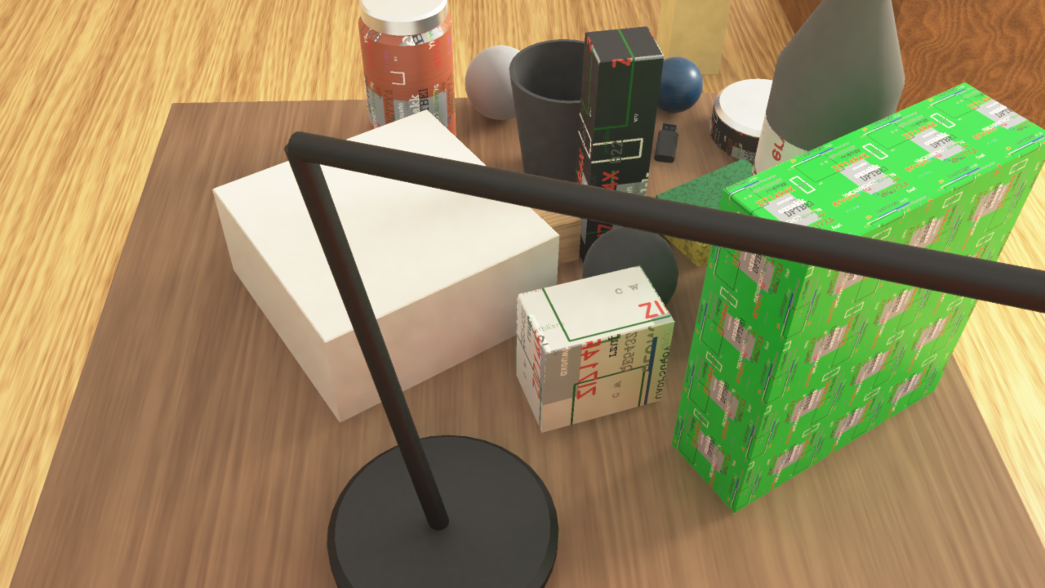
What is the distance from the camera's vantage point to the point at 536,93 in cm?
80.5

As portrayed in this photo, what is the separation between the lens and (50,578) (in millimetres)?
565

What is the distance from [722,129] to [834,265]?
0.546 meters

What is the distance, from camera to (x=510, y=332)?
0.694 m

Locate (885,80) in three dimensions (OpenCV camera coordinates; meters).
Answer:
(0.210, -0.123, 0.577)

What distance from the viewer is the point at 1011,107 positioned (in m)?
1.940

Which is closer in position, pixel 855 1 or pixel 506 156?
pixel 855 1

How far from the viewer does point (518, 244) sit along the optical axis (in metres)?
0.650

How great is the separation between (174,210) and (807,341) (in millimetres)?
514

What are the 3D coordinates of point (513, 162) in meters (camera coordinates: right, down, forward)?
(-0.008, -0.111, 0.839)

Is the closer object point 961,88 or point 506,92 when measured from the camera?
point 961,88

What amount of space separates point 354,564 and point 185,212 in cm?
36.1

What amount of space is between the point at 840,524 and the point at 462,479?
0.227 meters

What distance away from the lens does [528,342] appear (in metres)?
0.620

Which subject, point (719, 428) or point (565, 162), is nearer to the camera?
point (719, 428)

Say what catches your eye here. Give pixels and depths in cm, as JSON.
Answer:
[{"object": "plug", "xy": [666, 144], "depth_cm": 84.7}]

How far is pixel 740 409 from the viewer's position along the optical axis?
55.0cm

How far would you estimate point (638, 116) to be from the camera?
66.3 centimetres
